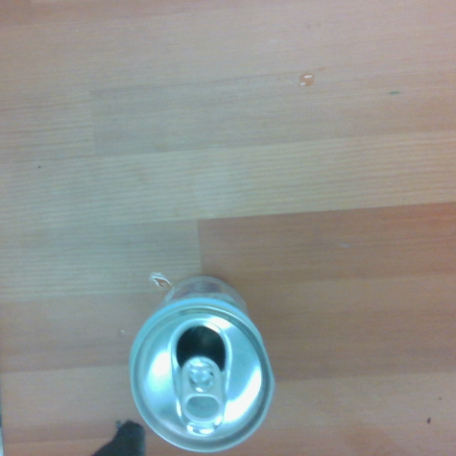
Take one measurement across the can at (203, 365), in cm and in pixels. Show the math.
Physical size ≈ 5.3 cm
Edge pixels: (135, 400), (260, 337)
Apparent size = √((260 − 135)² + (400 − 337)²) = 140 px
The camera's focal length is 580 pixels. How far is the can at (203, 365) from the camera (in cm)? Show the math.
Depth = focal length × physical size ÷ apparent size = 580 × 5.3 ÷ 140 = 22.0 cm
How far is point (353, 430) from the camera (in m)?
0.356
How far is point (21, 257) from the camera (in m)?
0.369
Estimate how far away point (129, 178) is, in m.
0.369
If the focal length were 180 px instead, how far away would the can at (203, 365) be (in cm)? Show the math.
Depth = focal length × physical size ÷ apparent size = 180 × 5.3 ÷ 140 = 6.8 cm
